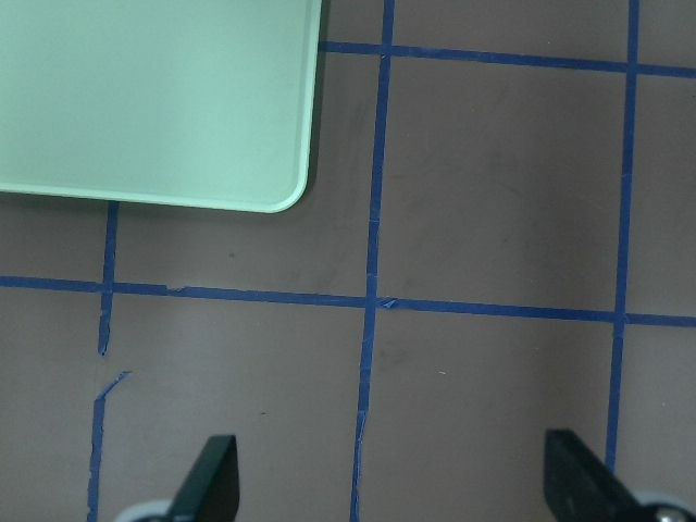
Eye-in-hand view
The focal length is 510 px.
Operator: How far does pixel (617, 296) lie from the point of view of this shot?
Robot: 48.8 centimetres
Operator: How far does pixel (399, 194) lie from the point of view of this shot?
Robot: 48.0 centimetres
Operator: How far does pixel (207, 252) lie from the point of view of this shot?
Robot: 47.5 centimetres
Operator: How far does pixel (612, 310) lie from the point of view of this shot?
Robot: 48.8 centimetres
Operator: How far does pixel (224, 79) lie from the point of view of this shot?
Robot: 47.1 centimetres
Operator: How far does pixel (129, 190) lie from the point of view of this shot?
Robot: 47.0 centimetres
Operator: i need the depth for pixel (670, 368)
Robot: 49.0 centimetres
